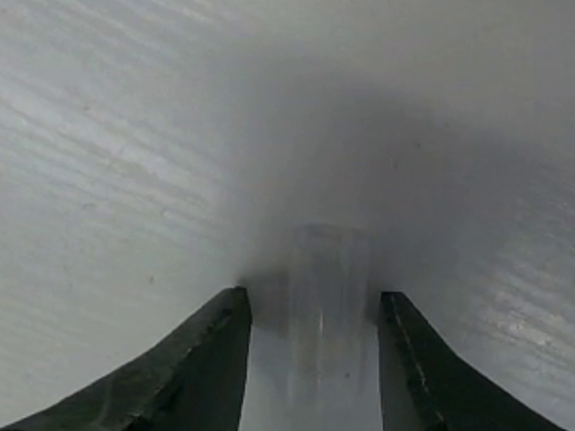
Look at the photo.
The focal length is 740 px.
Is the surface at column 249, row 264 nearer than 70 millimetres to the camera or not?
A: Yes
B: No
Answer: B
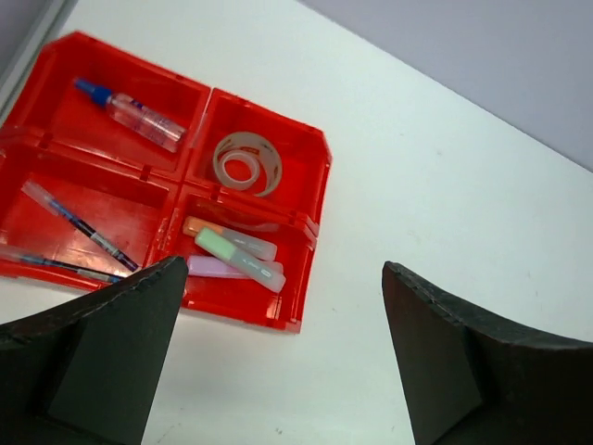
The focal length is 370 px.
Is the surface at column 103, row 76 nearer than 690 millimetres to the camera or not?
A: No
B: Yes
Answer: B
